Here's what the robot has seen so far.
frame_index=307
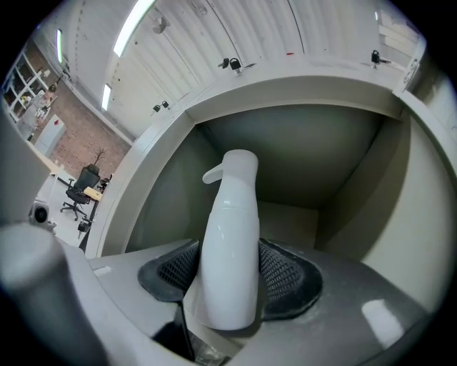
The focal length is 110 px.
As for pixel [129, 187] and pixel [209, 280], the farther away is pixel [129, 187].
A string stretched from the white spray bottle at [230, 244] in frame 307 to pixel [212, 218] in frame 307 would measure 2.8 cm.
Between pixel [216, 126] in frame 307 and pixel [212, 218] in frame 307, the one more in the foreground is pixel [212, 218] in frame 307.
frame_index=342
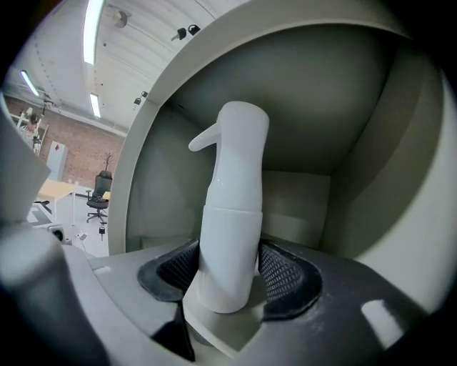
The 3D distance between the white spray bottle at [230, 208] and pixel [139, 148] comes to 13.5 cm.
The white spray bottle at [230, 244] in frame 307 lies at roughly 7.6 cm from the camera.
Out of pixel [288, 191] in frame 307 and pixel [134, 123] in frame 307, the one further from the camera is pixel [134, 123] in frame 307.
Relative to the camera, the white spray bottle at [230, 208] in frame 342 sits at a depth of 7.3 cm.
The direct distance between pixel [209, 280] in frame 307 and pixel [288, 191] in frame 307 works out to 28.6 cm.
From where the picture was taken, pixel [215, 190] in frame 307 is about 25.4 cm away.
